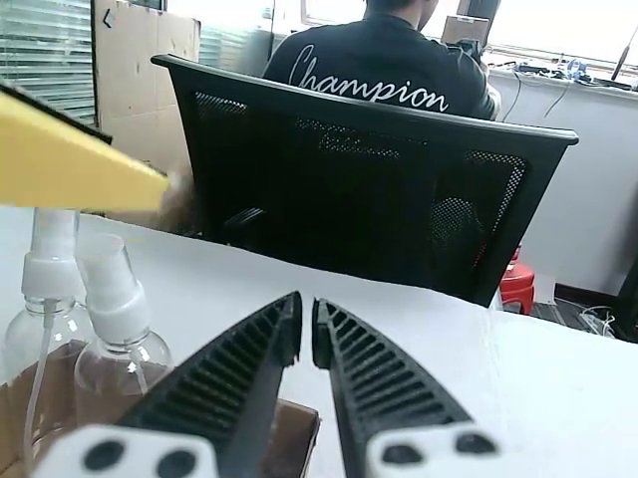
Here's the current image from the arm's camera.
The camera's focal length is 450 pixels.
Input: Could you estimate how far the point at (271, 246) is from the camera (mm)?
Output: ~622mm
Input: Could you figure out which of the point at (412, 389) and the point at (549, 258) is farther away?
Output: the point at (549, 258)
Input: Depth to the point at (557, 181), please. (Unit: mm)
Output: ~1880mm
Input: Depth reading at the point at (248, 312) (mm)?
Output: ~397mm
Input: Which is nearest the camera out of the point at (601, 281) and the point at (216, 288)?
Output: the point at (216, 288)
Input: Compute the norm of the vector from the point at (216, 288) to the point at (412, 389). (Unit: mm)
Output: ~357mm
